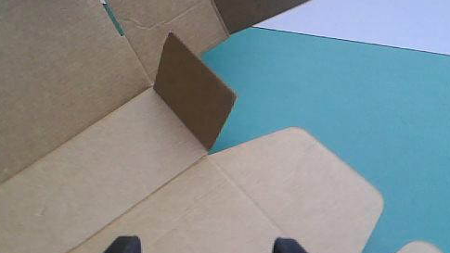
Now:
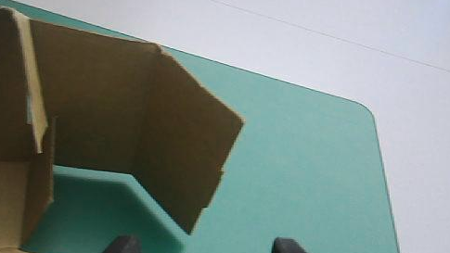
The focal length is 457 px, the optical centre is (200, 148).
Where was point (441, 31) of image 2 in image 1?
out of view
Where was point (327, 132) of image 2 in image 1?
out of view
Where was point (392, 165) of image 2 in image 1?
out of view
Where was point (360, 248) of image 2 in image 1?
out of view
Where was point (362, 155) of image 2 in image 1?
out of view
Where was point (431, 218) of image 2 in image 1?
out of view
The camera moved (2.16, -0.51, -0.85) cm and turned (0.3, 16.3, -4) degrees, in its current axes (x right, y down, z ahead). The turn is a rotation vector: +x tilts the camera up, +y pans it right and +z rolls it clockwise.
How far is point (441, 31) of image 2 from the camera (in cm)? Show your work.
In image 1: out of view, so can't triangulate
Estimated depth ~ 98.7 cm
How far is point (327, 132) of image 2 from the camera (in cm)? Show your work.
In image 1: out of view, so can't triangulate
Estimated depth ~ 66.6 cm
